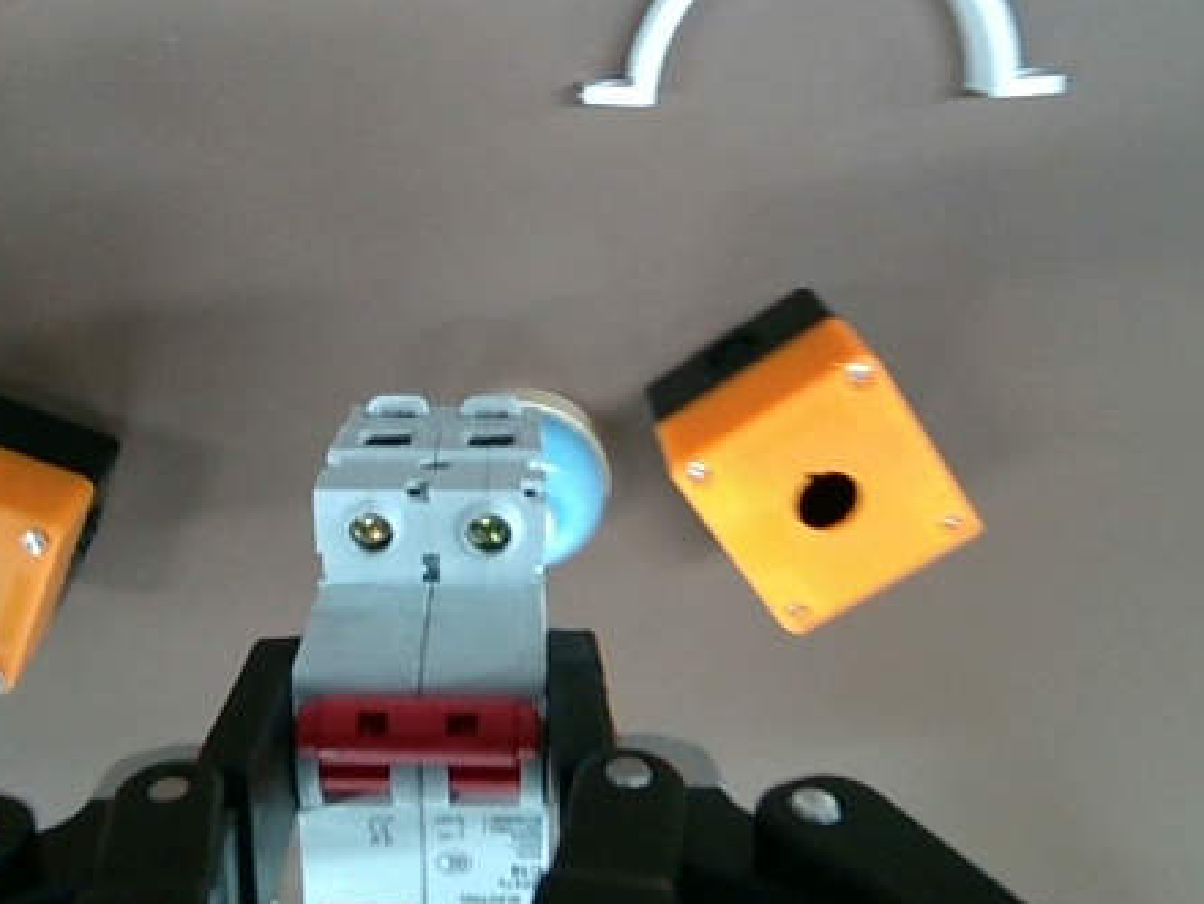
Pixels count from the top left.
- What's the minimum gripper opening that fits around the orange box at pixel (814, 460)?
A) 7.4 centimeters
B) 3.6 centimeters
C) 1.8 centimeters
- A) 7.4 centimeters
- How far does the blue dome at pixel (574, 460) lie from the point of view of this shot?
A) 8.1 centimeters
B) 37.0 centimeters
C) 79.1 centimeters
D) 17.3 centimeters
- B) 37.0 centimeters
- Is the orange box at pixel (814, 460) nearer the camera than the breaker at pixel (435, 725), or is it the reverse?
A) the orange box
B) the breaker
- B) the breaker
